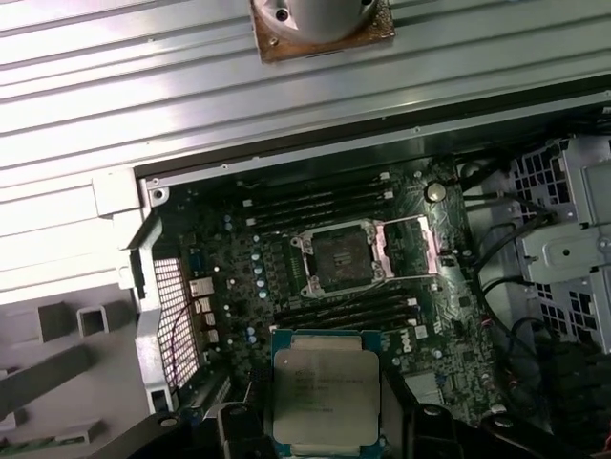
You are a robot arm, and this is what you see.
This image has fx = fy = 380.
Question: What is the distance between the camera and the green motherboard located at <239, 286>? Tell me briefly.
Answer: Roughly 411 mm.

Question: How far back from the lens is the socket located at <343, 260>? Tell me briefly.
Answer: Roughly 411 mm.

Question: Which of these two is further from the camera: the surface at <521, 106>, the surface at <16, 442>? Tell me briefly.
Answer: The surface at <16, 442> is the farther one.

